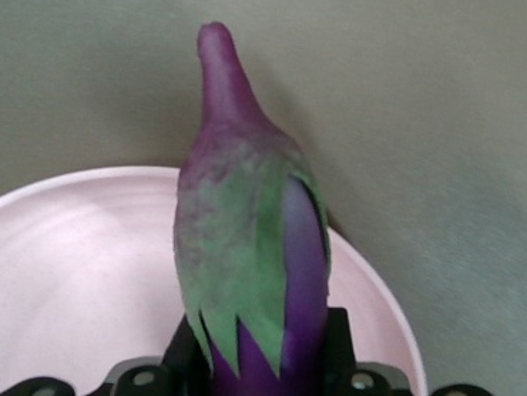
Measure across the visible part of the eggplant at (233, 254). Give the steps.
Actual size ≈ 3.6 cm
Opposite edges: (175, 254), (329, 254)
Size in pixels = 329 − 175 = 154 px
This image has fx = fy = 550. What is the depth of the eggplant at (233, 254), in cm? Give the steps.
Depth = focal length × actual size / size in pixels = 550 × 3.6 / 154 = 12.9 cm
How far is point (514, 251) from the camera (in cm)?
22.1
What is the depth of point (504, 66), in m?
0.206
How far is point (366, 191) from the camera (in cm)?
21.0
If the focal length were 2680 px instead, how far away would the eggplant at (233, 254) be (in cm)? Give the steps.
Depth = focal length × actual size / size in pixels = 2680 × 3.6 / 154 = 62.6 cm
